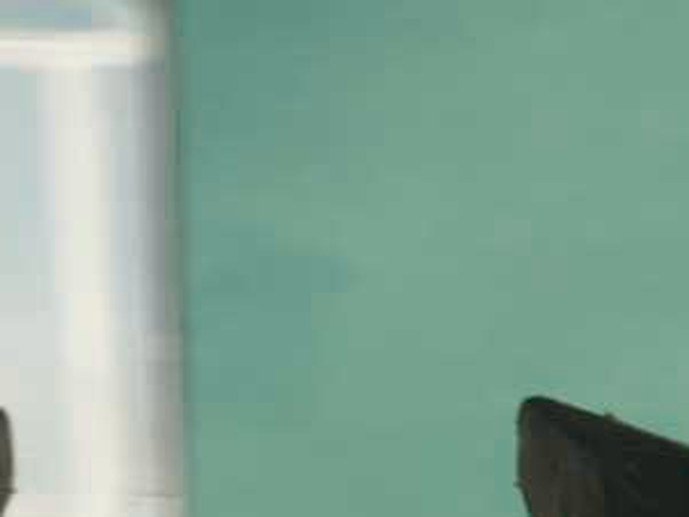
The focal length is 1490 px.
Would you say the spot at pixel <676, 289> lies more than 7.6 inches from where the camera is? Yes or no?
yes
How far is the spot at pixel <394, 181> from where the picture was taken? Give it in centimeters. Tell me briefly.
The depth of the spot at pixel <394, 181> is 36.3 centimeters.
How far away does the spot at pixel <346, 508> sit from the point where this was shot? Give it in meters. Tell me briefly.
The spot at pixel <346, 508> sits 0.388 meters from the camera.
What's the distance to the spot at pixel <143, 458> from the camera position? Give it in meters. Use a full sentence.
From the viewpoint of this photo, the spot at pixel <143, 458> is 0.211 meters away.
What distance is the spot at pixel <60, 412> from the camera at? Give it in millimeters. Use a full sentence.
From where the picture was taken, the spot at pixel <60, 412> is about 205 millimeters away.
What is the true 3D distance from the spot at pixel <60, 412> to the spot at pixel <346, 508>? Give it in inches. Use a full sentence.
The spot at pixel <346, 508> lies at a distance from the spot at pixel <60, 412> of about 7.6 inches.
